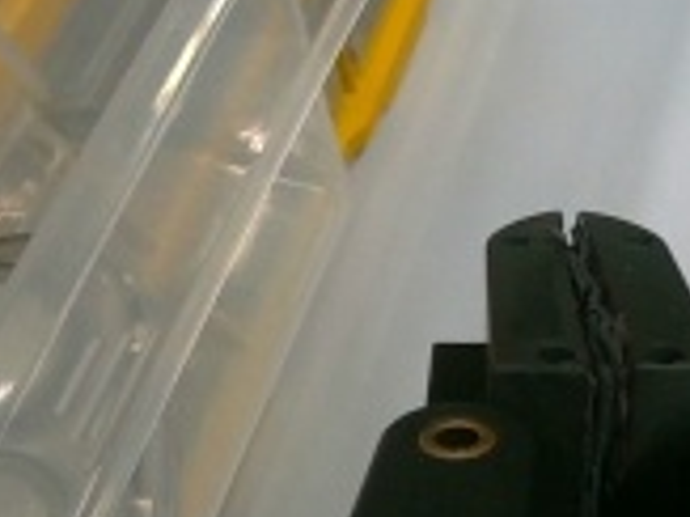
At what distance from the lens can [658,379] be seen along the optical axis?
0.078m

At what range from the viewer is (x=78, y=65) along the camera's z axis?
21.1 cm

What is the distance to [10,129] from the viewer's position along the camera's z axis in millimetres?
202

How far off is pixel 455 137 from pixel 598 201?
0.234 ft

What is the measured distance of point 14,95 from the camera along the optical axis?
20.0 centimetres

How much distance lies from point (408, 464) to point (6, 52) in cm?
15.3

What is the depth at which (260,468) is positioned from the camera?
37.1 centimetres

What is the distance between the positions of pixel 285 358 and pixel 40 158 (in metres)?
0.187

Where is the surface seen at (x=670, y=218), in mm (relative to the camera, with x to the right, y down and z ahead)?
(142, -17, 384)

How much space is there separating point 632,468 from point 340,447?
0.296m

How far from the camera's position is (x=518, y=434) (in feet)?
0.243

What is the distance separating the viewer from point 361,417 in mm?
372

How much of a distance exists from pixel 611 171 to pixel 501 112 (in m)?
0.058

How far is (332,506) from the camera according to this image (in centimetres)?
36.0

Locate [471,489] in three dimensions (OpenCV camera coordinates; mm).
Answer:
(10, 17, 69)

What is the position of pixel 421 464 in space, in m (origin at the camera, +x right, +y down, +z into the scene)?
(0.006, 0.016, 0.072)

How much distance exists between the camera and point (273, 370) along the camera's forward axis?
1.215ft

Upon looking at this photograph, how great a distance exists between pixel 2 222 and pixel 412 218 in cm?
22.3

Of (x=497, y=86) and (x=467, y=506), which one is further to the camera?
(x=497, y=86)
